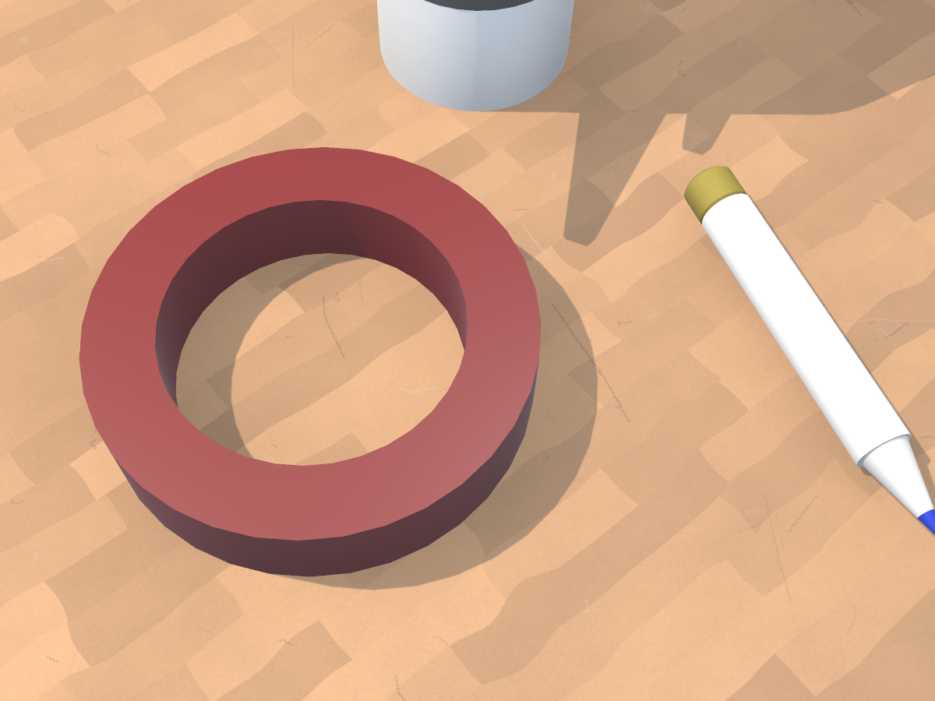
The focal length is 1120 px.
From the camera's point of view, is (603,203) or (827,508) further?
(603,203)

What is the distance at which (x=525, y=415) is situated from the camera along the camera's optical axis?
27.3 cm

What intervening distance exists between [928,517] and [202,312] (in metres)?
0.192

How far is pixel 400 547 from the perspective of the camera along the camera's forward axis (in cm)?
26.3

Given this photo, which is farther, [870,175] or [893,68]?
[893,68]

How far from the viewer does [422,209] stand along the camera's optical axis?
29.2 centimetres

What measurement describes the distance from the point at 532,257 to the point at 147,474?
0.122 metres

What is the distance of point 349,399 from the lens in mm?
290

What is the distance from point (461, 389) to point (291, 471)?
0.145ft

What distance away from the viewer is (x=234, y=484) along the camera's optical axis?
25.2 cm

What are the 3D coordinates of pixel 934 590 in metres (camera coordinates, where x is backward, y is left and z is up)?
(-0.267, -0.111, -0.057)

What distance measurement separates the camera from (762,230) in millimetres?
302

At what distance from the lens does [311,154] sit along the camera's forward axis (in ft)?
0.987

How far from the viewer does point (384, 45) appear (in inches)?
13.51

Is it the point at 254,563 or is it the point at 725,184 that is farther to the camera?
the point at 725,184

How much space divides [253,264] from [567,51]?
4.84 inches

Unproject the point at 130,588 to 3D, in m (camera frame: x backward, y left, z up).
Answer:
(-0.264, 0.079, -0.056)
